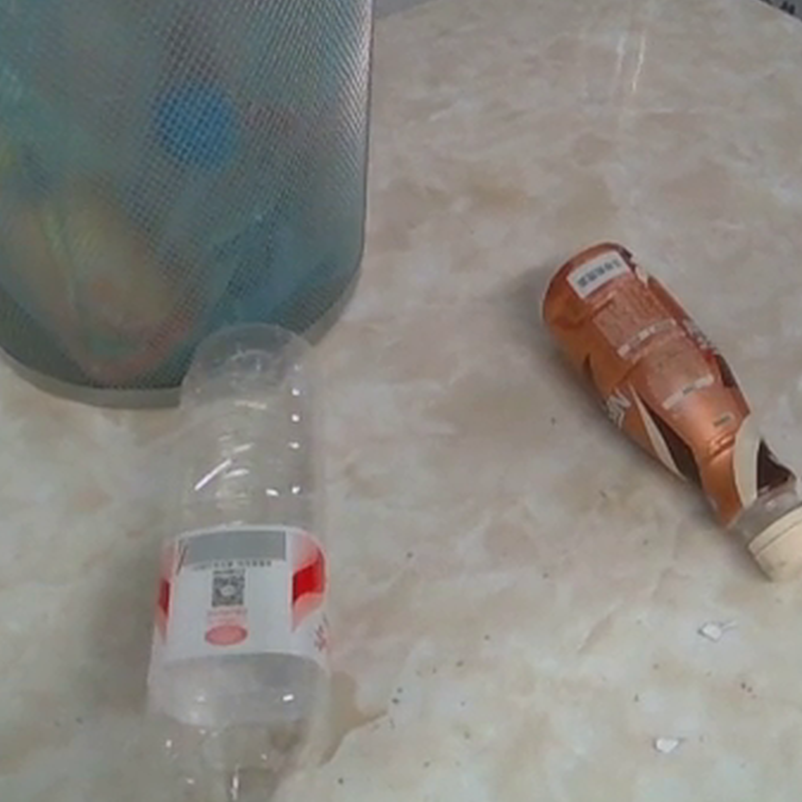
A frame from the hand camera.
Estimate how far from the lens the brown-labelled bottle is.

15.9 inches.

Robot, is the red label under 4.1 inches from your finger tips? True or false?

False.

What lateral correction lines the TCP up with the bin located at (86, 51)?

Left by 4.0 inches.

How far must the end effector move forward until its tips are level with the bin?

9.0 inches.

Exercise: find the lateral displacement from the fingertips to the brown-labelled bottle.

Right by 4.4 inches.

